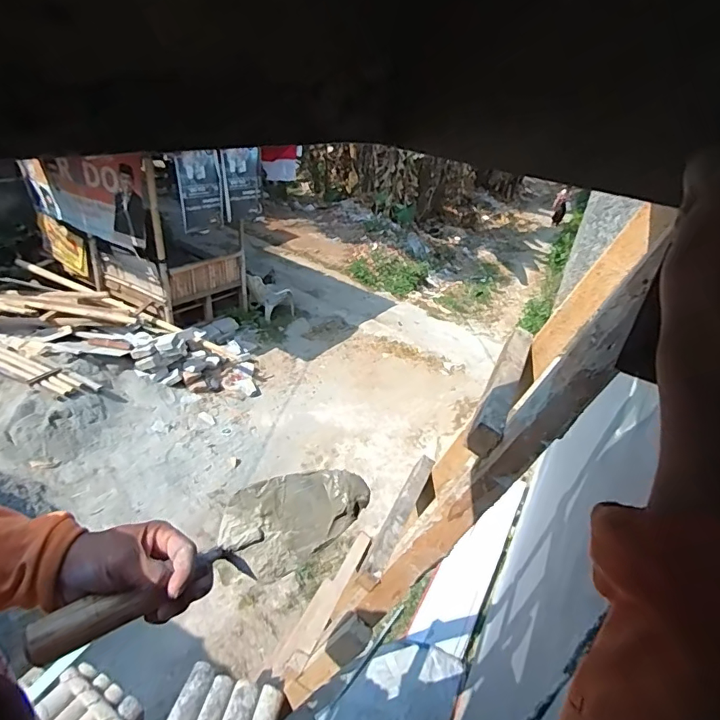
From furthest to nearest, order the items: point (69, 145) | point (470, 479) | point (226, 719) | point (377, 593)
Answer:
point (226, 719)
point (377, 593)
point (470, 479)
point (69, 145)

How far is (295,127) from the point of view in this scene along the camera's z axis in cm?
21.4

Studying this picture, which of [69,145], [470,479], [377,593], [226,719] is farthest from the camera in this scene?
[226,719]

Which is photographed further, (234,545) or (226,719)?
(226,719)

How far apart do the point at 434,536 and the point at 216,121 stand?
80.1 centimetres

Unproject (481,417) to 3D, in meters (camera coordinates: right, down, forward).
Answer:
(0.184, 0.087, 0.717)

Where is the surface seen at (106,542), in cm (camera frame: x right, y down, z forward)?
(-20.8, 14.9, 38.8)

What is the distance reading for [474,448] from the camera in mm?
733

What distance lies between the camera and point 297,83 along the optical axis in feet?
0.677

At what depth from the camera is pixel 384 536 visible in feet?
3.416

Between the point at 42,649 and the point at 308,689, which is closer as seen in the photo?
the point at 42,649

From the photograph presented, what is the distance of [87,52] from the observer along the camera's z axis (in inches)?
5.14

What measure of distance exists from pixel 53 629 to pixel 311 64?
422 mm

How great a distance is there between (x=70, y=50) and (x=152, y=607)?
0.400 meters

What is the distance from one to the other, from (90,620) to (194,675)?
119.1cm

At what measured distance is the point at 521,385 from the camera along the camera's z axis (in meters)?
0.834

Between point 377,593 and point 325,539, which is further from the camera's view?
point 377,593

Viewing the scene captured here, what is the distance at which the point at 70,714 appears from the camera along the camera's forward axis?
1.201m

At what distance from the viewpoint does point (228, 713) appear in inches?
48.85

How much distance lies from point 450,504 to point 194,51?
75.6cm

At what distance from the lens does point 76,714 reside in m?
1.204

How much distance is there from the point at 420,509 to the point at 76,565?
2.988 ft

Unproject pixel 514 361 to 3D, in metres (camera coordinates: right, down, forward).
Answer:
(0.287, 0.002, 0.880)
